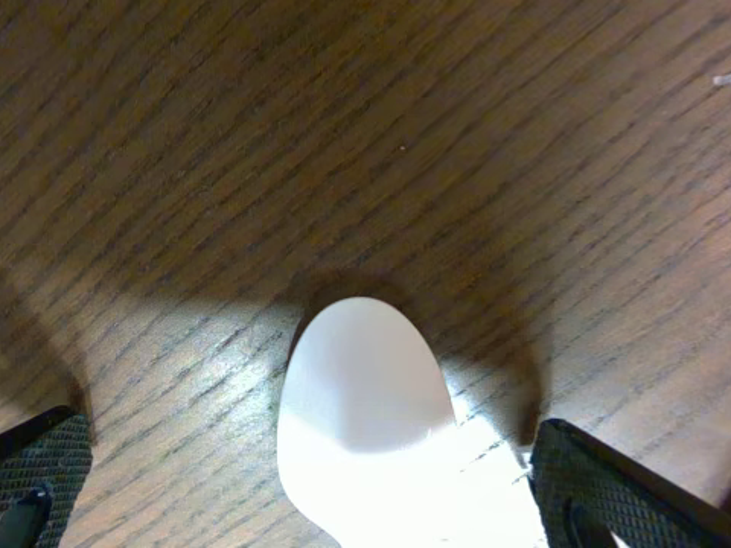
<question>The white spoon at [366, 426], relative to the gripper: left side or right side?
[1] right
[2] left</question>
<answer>1</answer>
